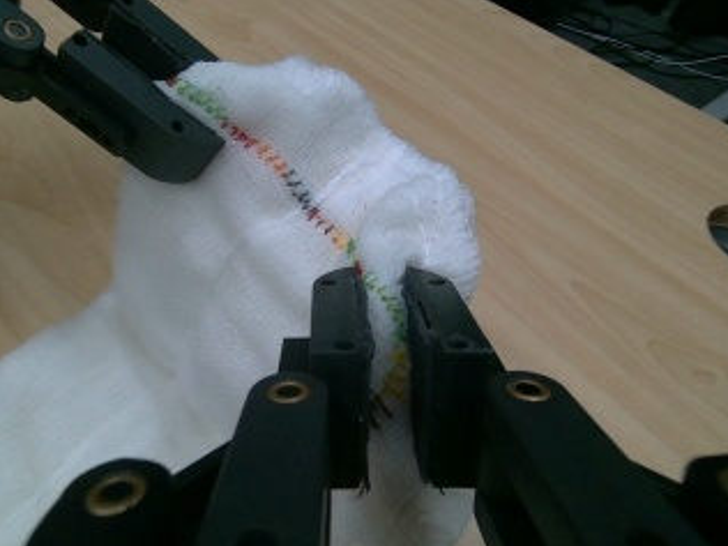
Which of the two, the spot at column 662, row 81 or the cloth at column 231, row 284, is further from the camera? The spot at column 662, row 81
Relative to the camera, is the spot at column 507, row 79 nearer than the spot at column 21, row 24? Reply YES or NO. NO
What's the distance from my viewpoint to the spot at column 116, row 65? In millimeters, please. Roughly 112mm
